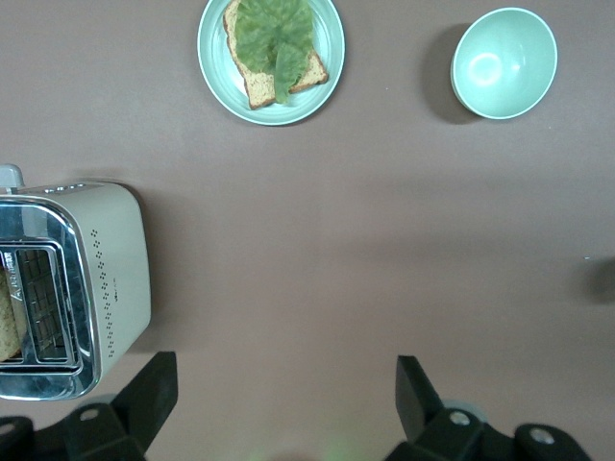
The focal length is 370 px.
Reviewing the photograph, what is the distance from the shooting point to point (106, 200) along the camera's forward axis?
482 millimetres

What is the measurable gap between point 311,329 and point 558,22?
1.910 ft

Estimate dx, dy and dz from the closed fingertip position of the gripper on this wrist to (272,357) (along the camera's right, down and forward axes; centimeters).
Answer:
(-5.5, 14.9, 47.2)

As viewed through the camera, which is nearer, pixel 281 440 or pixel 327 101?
pixel 327 101

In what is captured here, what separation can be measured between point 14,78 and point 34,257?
0.289 meters

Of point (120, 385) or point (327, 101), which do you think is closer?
point (327, 101)

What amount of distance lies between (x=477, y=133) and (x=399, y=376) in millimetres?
503

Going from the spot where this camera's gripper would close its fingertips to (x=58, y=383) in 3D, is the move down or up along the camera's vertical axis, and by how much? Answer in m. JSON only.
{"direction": "down", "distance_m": 0.118}

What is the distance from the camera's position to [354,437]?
2.218ft

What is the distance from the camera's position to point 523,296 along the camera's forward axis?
61.3 centimetres

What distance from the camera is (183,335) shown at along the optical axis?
0.625 metres

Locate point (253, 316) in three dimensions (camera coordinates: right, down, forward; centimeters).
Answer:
(-9.5, 13.6, 61.8)

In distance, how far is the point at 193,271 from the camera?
59.8cm

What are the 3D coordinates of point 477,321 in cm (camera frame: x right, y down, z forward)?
(28.0, 14.6, 62.3)

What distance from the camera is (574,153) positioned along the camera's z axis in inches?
22.01

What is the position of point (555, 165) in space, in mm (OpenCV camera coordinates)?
(374, -105, 563)

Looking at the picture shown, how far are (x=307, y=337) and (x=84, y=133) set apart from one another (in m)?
0.469

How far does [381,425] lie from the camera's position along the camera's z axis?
2.200 ft

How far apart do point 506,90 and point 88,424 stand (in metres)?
0.594

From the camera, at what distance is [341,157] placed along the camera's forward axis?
55.7 centimetres

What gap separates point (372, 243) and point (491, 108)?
256mm

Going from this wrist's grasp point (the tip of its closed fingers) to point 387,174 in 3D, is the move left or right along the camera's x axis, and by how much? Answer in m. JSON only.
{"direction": "right", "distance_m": 0.127}

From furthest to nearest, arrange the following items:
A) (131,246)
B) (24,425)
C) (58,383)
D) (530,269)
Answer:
(530,269)
(131,246)
(58,383)
(24,425)

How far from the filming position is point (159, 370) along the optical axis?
0.133 meters

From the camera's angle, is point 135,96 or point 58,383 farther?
point 135,96

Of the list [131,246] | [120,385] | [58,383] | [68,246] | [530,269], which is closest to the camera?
[68,246]

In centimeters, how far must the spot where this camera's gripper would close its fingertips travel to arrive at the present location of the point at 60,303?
38.0
